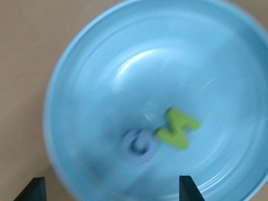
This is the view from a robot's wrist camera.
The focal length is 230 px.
depth reading for the blue plate at [113, 55] (centimeters) = 18.6
range the blue rounded letter at [139, 142] to the blue plate at [113, 55] (centimeters) = 7.7
line length the surface at [102, 127] to the surface at [217, 195] (centimeters) = 11.9
distance from camera to the blue rounded letter at [139, 142] (centimeters) = 19.9
measured depth of the surface at [92, 17] (centimeters) = 18.6
the surface at [46, 30] z-depth (centimeters) = 18.4
